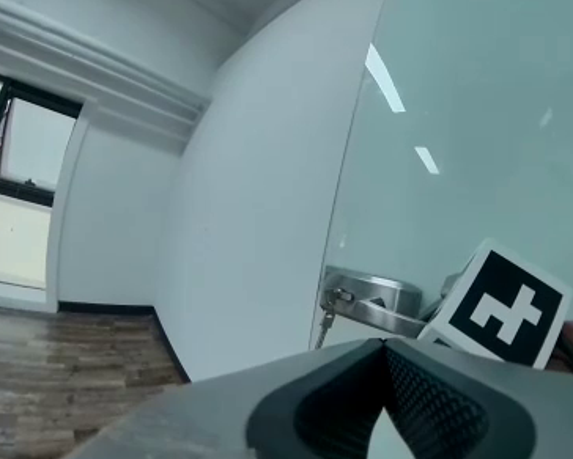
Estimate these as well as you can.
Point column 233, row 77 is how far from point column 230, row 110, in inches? Looks like 16.3 in.
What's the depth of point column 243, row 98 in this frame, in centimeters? That's 130.2 cm.
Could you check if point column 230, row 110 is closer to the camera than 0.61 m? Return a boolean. false
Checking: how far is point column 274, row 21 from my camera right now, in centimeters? 134.6 cm from the camera.
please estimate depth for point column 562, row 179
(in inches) Estimated at 6.8 in.
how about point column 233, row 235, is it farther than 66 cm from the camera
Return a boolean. true
